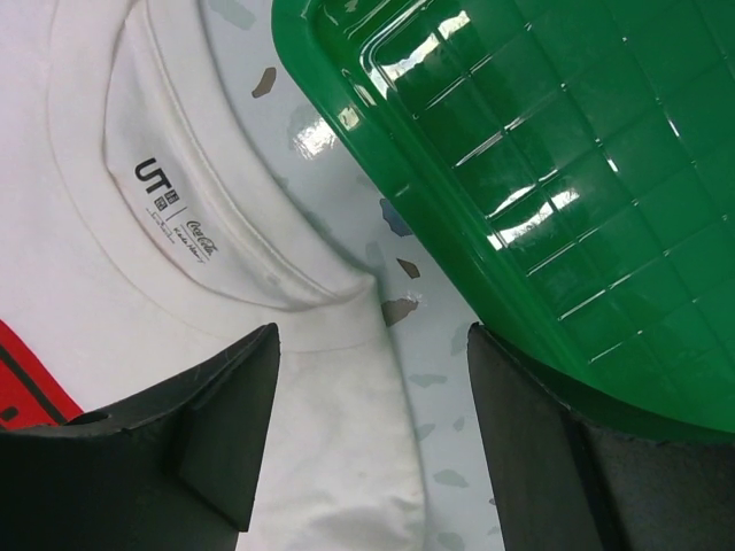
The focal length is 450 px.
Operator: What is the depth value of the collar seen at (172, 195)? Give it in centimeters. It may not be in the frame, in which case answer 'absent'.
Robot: about 20.0cm
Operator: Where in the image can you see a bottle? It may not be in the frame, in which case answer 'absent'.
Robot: absent
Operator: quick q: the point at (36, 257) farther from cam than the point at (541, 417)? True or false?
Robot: true
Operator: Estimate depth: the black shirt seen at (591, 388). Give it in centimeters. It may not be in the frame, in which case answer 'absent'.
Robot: absent
